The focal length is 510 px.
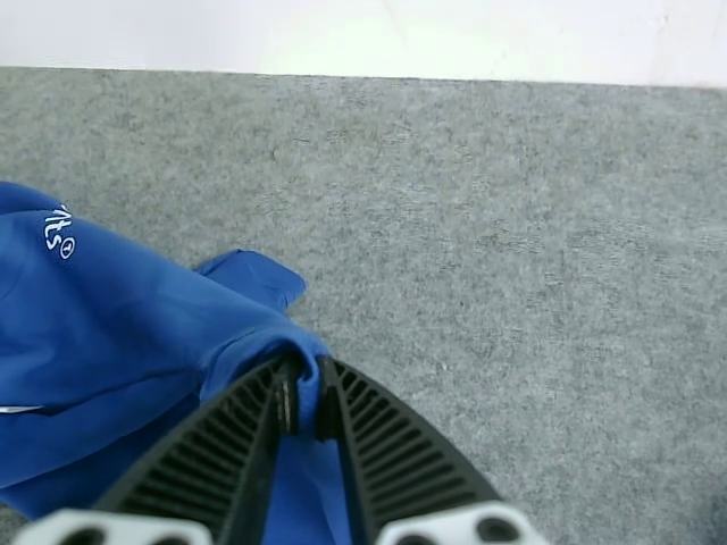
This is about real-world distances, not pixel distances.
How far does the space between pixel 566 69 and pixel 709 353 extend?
24.6 cm

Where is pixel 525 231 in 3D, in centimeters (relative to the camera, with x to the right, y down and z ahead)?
(11.5, -2.4, 35.0)

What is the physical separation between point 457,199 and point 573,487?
19.3cm

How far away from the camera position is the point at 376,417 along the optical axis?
104 millimetres

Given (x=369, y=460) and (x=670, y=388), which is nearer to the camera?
(x=369, y=460)

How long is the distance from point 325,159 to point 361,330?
0.142 meters

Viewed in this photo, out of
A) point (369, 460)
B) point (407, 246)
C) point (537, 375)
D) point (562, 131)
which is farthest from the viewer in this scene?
point (562, 131)

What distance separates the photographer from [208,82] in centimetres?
42.7

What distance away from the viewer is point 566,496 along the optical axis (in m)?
0.264

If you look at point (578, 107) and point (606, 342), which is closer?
point (606, 342)

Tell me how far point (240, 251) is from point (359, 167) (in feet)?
0.399

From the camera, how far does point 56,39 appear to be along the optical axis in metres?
0.421

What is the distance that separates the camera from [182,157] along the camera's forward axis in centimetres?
38.4

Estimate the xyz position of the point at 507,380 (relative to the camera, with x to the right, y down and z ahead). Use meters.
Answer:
(0.087, 0.065, 0.295)

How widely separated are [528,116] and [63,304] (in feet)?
1.145

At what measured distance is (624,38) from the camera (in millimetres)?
401

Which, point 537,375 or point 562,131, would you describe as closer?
point 537,375

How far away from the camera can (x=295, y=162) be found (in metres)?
0.382

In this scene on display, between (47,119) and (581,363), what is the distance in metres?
0.422

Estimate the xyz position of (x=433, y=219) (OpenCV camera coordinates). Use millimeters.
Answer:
(54, -33, 355)

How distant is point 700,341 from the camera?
30.6 centimetres

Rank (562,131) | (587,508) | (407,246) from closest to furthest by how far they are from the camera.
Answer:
(587,508), (407,246), (562,131)

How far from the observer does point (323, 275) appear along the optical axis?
0.332 metres
